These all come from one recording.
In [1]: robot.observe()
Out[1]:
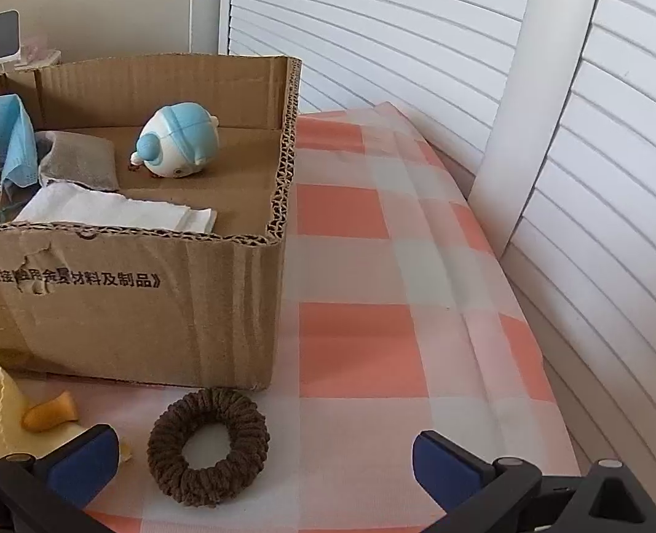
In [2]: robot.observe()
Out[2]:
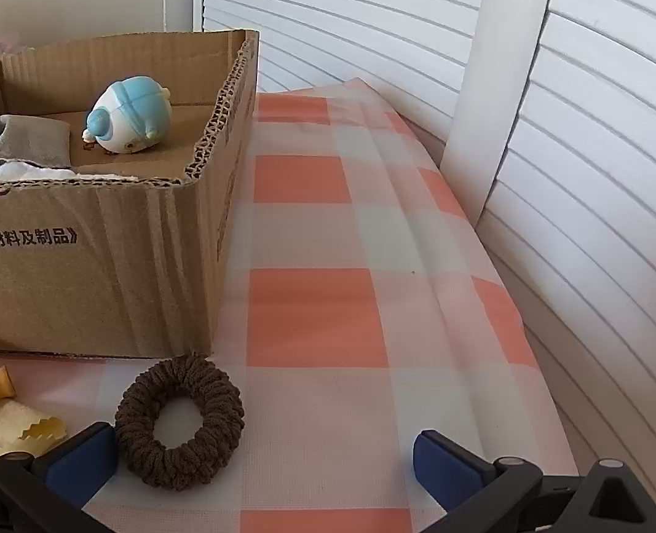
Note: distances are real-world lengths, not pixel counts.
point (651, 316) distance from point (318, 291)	0.194 meters
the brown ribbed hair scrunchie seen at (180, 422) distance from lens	0.146 meters
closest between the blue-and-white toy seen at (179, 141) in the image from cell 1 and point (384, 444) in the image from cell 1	point (384, 444) in the image from cell 1
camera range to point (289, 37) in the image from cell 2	0.567 meters
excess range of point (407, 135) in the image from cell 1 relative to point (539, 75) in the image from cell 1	0.145 meters
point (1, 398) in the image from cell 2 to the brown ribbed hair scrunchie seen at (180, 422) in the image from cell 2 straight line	0.072 meters
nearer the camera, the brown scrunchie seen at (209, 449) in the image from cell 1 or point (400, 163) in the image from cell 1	the brown scrunchie seen at (209, 449) in the image from cell 1
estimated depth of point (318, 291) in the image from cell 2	0.204 meters
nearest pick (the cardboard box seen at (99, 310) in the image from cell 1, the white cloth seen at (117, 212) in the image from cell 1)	the cardboard box
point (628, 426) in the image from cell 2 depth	0.236 meters
